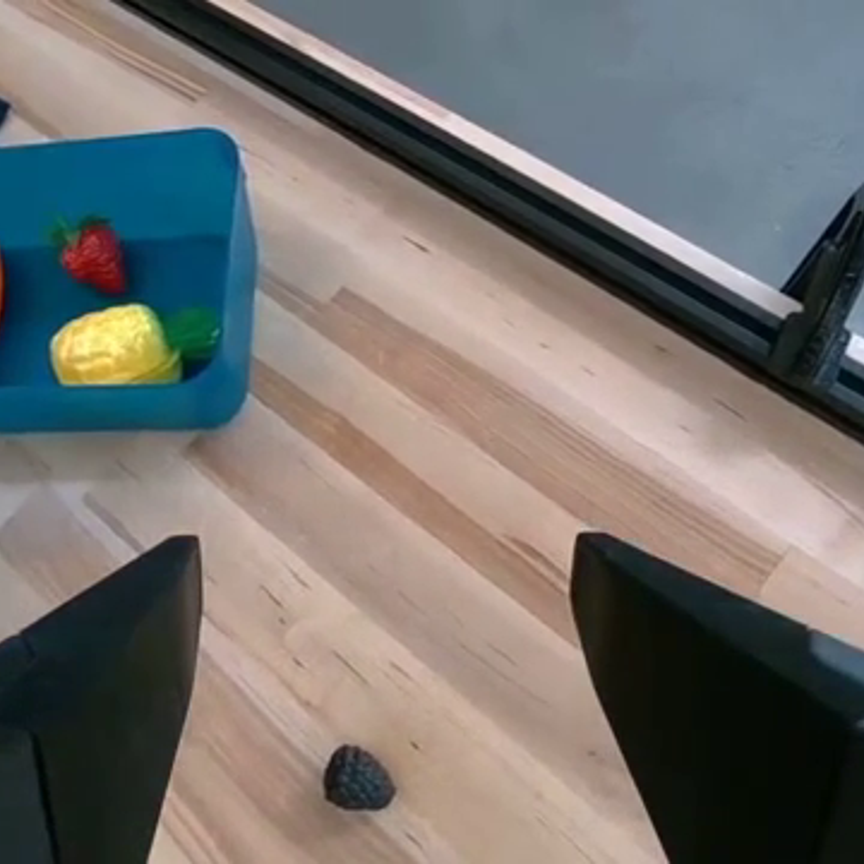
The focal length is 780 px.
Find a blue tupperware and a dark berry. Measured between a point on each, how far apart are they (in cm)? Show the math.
Blue tupperware: at (20, 397), depth ≈ 32.6 cm
Dark berry: at (358, 776), depth ≈ 29.0 cm
Difference in the image plane ≈ 20.0 cm
Depth difference = 32.6 − 29.0 = 3.6 cm
Distance = √(difference in the image plane² + depth difference²) = √(20.0² + 3.6²) = 20.3 cm
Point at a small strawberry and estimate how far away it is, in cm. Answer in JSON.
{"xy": [87, 250], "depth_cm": 37.9}
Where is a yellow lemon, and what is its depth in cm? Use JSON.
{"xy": [116, 349], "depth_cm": 33.7}
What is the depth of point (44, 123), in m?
0.454
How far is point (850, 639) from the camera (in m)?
0.297
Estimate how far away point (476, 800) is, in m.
0.298
